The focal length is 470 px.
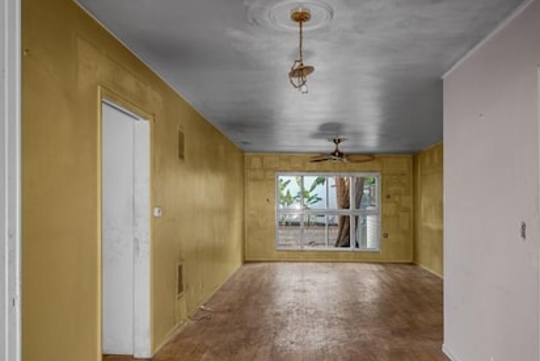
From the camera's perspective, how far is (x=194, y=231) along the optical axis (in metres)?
5.65

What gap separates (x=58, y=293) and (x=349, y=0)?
2.25 m

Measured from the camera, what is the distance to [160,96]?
172 inches

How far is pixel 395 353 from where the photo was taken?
4067 mm

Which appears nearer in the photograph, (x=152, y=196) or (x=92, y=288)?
(x=92, y=288)

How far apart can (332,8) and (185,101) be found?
283 centimetres

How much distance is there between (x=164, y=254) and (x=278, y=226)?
21.2ft

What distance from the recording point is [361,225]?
1083 centimetres

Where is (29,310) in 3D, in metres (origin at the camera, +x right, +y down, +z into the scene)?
(-1.13, 0.61, 2.18)

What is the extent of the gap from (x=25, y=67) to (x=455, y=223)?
3277 millimetres

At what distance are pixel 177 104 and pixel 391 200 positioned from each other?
6.95m

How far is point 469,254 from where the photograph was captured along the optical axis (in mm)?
3510

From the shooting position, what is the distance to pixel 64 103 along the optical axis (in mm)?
2592

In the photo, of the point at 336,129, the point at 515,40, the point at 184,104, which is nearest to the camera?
the point at 515,40

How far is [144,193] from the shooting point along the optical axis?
4.00 metres

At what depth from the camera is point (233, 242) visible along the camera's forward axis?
29.6ft

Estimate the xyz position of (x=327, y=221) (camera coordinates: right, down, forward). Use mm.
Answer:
(1333, 959, 10888)

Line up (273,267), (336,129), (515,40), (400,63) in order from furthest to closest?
1. (273,267)
2. (336,129)
3. (400,63)
4. (515,40)

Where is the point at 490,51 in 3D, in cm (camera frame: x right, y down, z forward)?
(150, -87, 321)

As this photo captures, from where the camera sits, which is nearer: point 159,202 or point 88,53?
point 88,53

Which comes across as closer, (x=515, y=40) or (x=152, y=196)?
(x=515, y=40)

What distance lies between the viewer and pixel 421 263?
9987 mm

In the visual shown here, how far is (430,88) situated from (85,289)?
366cm
